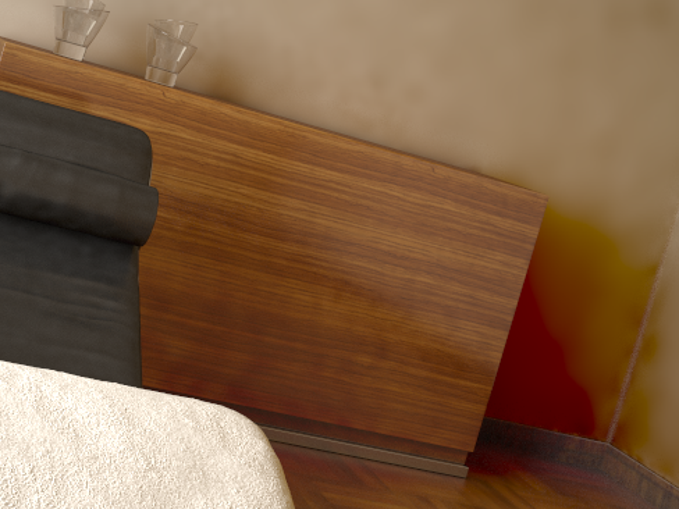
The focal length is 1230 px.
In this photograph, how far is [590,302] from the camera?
14.5 ft

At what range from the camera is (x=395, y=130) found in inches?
158

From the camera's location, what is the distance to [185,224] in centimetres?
337

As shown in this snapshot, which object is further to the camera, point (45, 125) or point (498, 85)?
point (498, 85)

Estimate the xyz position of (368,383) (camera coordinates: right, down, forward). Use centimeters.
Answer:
(8, 37, 367)

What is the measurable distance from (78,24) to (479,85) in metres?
1.44

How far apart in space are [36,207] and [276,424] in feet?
4.48

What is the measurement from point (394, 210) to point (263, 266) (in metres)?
0.42

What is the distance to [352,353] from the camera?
143 inches

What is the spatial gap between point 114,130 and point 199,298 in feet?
2.69

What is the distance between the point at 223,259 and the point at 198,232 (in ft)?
0.35

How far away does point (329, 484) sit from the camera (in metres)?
3.38

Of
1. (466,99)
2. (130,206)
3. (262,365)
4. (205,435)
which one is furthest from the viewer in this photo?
(466,99)

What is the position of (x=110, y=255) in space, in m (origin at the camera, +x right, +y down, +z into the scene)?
(-0.48, 0.00, 2.58)

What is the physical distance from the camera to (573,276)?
4362 millimetres

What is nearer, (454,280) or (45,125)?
(45,125)

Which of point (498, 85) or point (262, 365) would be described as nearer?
point (262, 365)

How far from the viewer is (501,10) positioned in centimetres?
405

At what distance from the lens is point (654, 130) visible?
14.3 ft

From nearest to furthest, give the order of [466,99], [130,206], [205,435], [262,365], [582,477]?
[205,435] < [130,206] < [262,365] < [466,99] < [582,477]

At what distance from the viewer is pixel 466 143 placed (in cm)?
411

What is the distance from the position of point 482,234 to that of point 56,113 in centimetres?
149

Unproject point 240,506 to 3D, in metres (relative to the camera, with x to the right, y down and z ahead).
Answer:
(-0.12, 0.31, 1.57)
